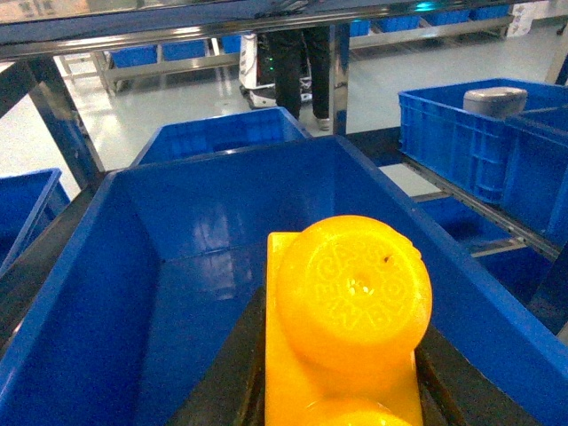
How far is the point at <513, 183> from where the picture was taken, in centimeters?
The camera is 61.8 centimeters from the point at <513, 183>.
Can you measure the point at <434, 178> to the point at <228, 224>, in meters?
They're about 0.566 meters apart.
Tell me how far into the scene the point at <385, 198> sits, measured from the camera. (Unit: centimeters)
Roughly 39.7 centimeters from the viewpoint.
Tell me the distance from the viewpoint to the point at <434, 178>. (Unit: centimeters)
About 90.4 centimeters.
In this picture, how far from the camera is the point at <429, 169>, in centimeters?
About 91.5 centimeters.
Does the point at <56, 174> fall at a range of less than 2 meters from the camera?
yes
